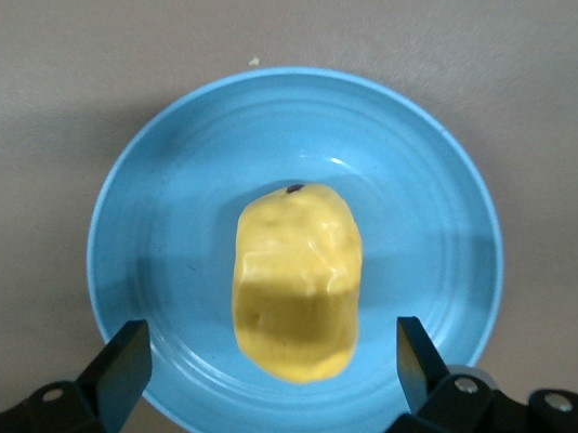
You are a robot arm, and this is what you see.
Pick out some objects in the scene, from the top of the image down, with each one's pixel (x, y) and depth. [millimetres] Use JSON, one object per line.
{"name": "blue plate", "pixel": [163, 222], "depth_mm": 208}
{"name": "yellow potato", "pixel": [296, 286], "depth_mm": 165}

